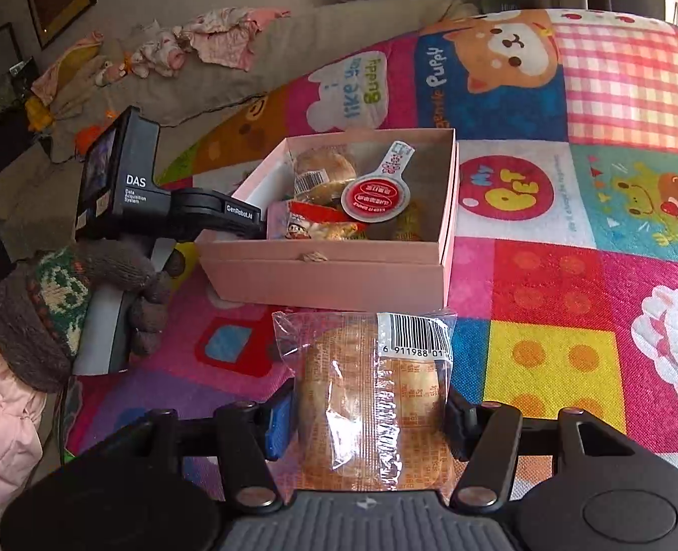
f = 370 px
- Let me know whether the point at x=669, y=289 is farther from the camera than 0.1 metres. Write 1 for yes and 0 for no.
- 1
- Identify the one closer to the camera: the point at x=617, y=410 or the point at x=527, y=261.
- The point at x=617, y=410 is closer.
- Let me know the depth of the point at x=482, y=317.
- Close to 0.260 metres.
- depth of the point at x=380, y=262
- I'd estimate 0.254 metres.
- how about the point at x=358, y=275, is it farther than 0.34 metres from the camera
Write 1 for yes and 0 for no.
- 0
- From the camera, how far is the point at x=596, y=262?
- Its depth is about 0.270 metres.
